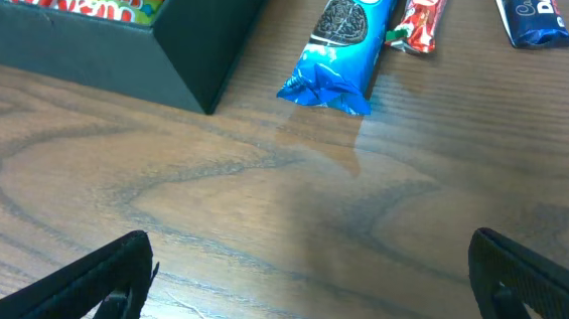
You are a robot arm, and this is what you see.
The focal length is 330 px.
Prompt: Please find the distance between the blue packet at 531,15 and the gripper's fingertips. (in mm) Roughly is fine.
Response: 222 millimetres from the fingertips.

